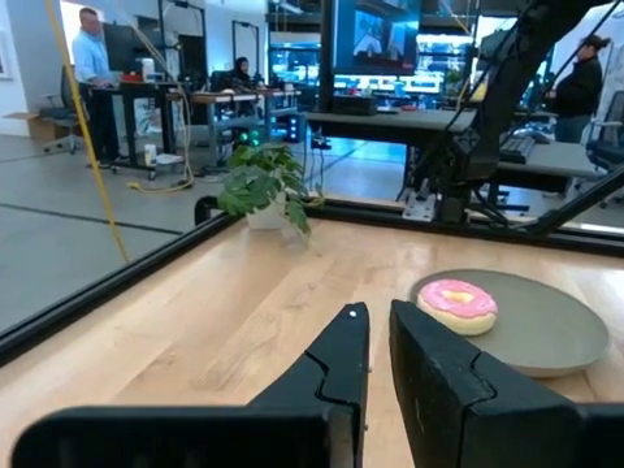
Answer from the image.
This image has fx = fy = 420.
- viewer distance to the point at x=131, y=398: 0.341 metres.
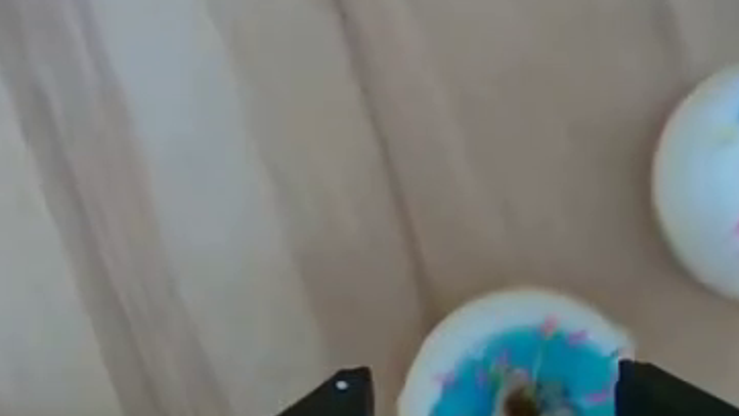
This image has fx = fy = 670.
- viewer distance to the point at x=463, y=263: 0.145 metres.
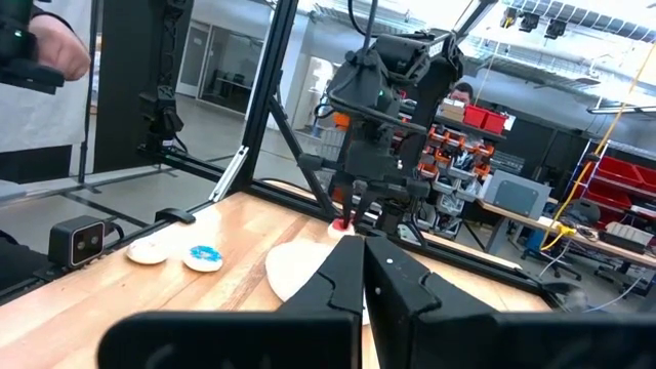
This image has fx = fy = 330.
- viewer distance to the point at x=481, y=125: 2.115 metres.
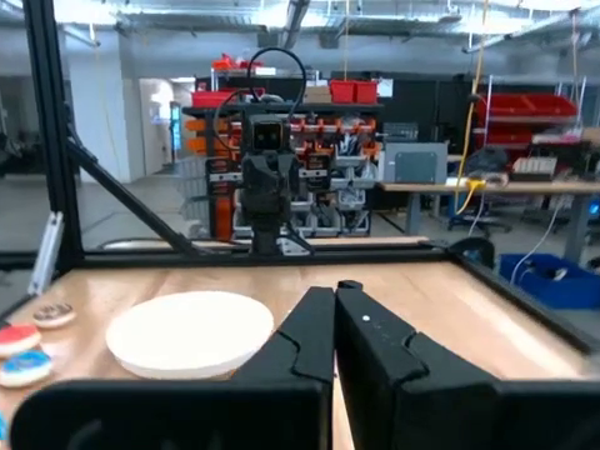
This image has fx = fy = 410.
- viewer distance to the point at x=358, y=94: 2.221 metres.
